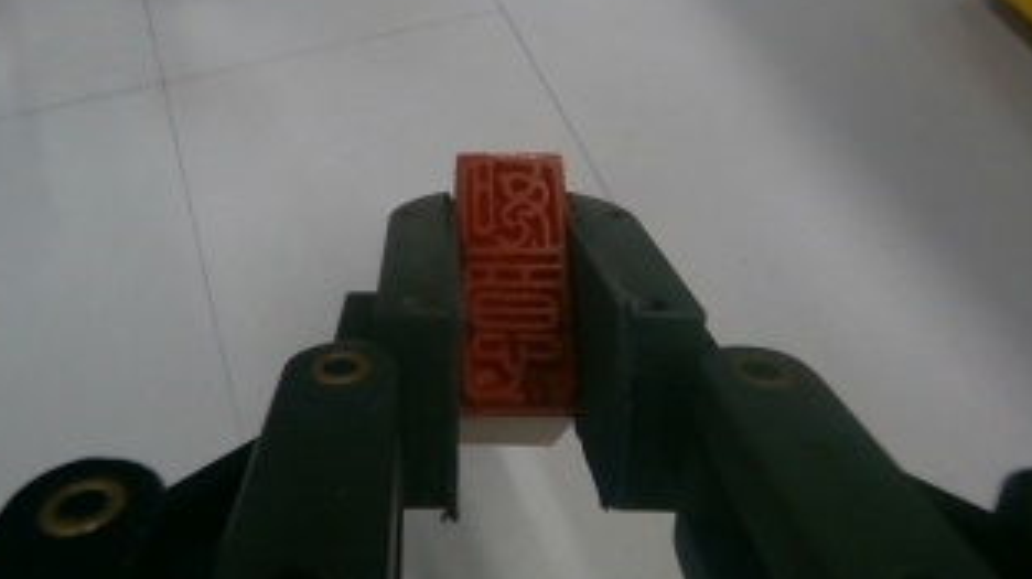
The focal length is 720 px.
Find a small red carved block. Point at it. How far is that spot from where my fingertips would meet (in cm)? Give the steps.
Where the fingertips would meet: at (498, 262), depth ≈ 11.2 cm
Small red carved block: at (517, 358), depth ≈ 8.8 cm
Forward = object depth - fingertip depth = 8.8 - 11.2 = -2.4 cm
Right of the fingertips ≈ 0.0 cm
Down from the fingertips ≈ 1.0 cm
Total distance = √(forward² + right² + down²) = √((-2.4)² + 0.0² + 1.0²) = 2.6 cm
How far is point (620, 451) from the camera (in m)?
0.076
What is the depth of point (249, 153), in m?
0.170
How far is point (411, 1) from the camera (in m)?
0.200
